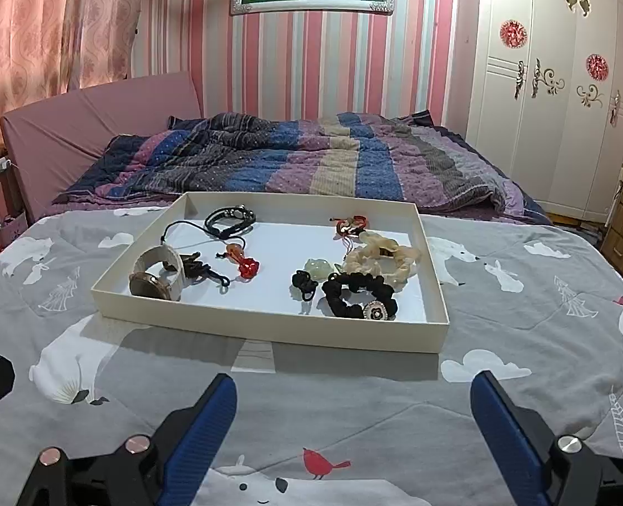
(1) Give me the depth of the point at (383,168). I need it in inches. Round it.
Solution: About 53 inches.
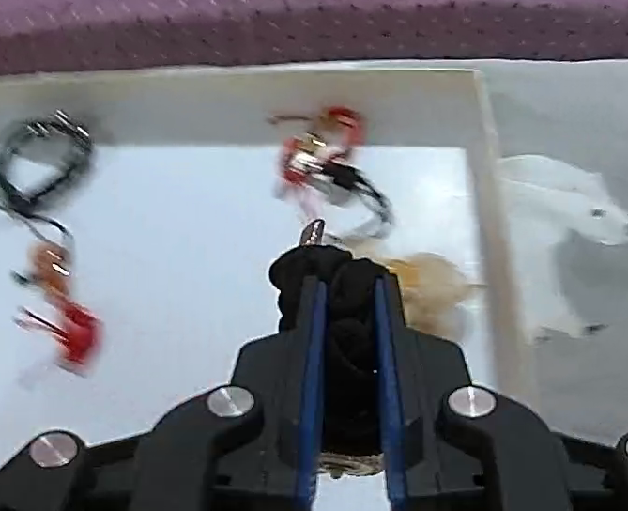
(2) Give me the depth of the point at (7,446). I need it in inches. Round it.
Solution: About 9 inches.
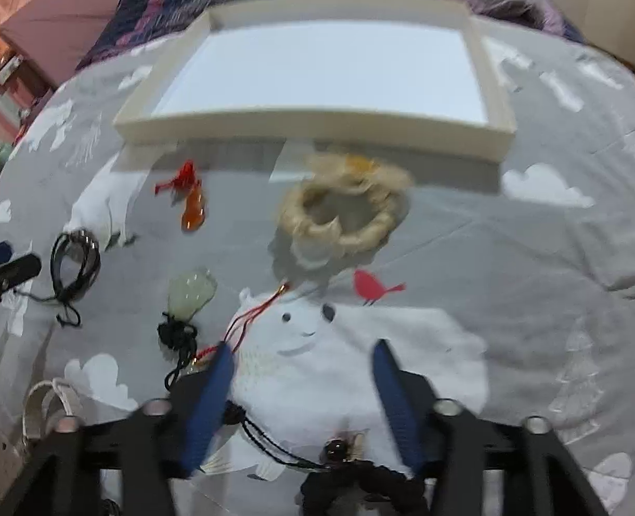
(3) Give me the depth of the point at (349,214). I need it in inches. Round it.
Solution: About 8 inches.
